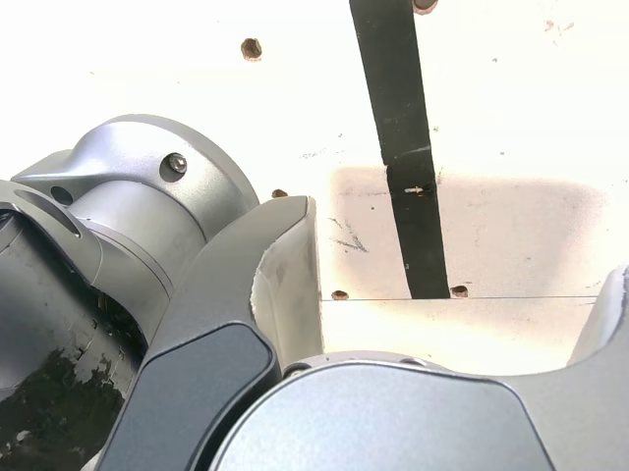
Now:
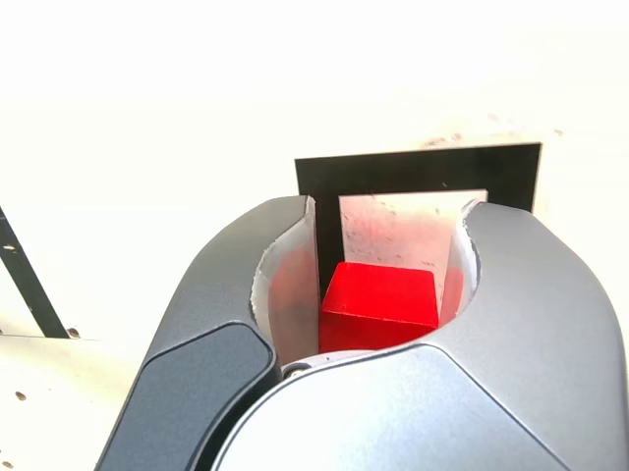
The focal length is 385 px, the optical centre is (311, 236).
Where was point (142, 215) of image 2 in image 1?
out of view
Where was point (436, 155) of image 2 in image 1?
out of view
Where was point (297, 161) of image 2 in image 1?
out of view
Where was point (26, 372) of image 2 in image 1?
[360, 338]
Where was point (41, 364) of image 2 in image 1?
[388, 329]
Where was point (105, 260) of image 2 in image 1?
[578, 192]
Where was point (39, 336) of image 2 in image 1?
[402, 298]
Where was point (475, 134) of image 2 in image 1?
out of view
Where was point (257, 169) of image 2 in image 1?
out of view
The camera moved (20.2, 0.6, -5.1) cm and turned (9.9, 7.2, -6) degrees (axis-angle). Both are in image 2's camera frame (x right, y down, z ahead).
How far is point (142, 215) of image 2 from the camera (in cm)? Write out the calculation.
Same point in image 1: out of view, so can't triangulate
Depth ≈ 19.5 cm
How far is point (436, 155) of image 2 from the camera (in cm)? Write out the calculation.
Same point in image 1: out of view, so can't triangulate
Depth ≈ 15.4 cm
